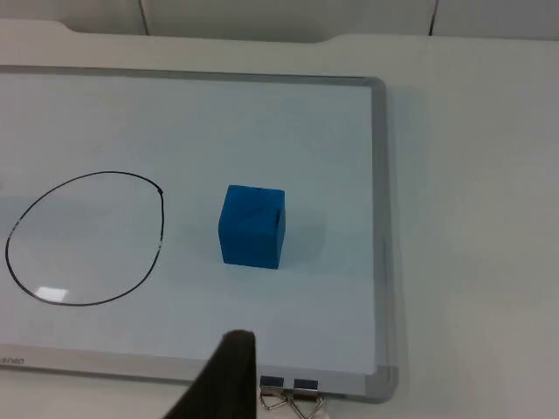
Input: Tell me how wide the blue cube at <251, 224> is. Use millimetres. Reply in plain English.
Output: The real-world width of the blue cube at <251, 224> is close to 56 mm.
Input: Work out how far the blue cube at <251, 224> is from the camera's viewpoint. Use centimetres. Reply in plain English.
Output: From the viewpoint of this photo, the blue cube at <251, 224> is 42.9 cm away.
